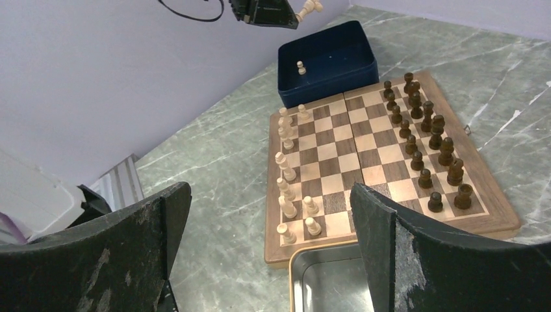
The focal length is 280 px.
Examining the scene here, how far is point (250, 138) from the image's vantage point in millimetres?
564

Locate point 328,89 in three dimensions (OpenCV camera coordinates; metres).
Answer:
(0.087, -0.118, 0.510)

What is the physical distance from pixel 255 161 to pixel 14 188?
326 millimetres

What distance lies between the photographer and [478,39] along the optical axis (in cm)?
50.9

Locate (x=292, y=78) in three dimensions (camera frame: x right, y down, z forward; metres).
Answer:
(0.027, -0.172, 0.636)

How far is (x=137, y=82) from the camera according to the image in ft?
1.998

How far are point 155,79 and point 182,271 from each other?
1.368ft

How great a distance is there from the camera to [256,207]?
1.480 feet

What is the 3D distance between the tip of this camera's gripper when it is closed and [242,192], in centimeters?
34.2

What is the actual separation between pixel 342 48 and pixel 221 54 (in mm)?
281

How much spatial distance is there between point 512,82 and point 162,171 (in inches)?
25.52

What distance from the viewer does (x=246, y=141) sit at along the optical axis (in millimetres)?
564

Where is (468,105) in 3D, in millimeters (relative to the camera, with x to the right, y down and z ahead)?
(288, -75, 428)

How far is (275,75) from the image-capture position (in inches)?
26.76

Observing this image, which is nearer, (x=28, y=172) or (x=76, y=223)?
(x=28, y=172)

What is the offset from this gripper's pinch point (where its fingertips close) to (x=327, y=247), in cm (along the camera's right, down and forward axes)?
(6.0, 8.9, 17.7)

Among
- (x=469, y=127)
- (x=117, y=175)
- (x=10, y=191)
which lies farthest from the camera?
(x=117, y=175)

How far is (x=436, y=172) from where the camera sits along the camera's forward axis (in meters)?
0.353

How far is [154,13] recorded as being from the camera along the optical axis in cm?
56.0

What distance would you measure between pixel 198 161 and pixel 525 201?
521 mm

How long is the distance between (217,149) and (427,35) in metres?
0.486

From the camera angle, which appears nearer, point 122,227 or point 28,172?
point 122,227

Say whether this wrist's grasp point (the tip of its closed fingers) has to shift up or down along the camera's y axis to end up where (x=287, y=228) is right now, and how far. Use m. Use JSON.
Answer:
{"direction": "down", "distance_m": 0.072}

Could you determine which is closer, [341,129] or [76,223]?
[76,223]

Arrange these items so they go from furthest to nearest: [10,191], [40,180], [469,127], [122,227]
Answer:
[469,127]
[40,180]
[10,191]
[122,227]

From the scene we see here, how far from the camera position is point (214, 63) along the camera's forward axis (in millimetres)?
671

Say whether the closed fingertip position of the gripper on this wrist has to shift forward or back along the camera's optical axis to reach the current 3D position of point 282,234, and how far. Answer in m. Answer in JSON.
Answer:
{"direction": "forward", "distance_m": 0.198}
